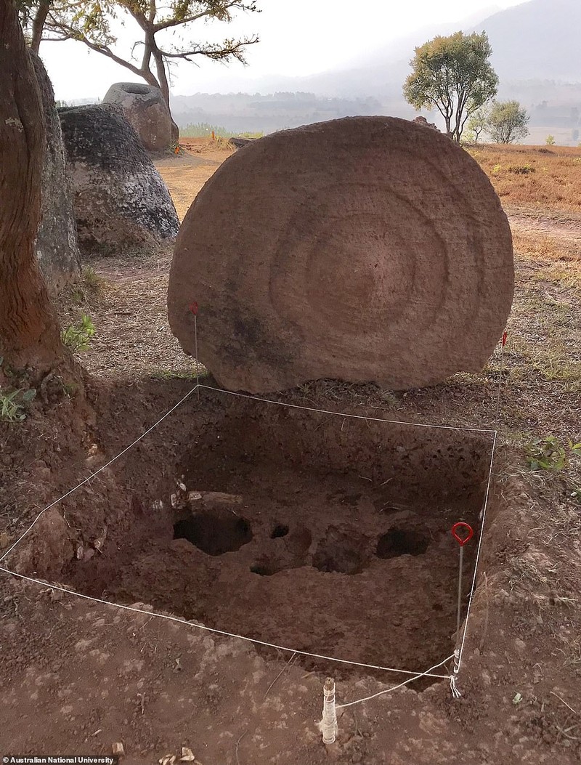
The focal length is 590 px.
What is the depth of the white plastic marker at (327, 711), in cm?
186.8
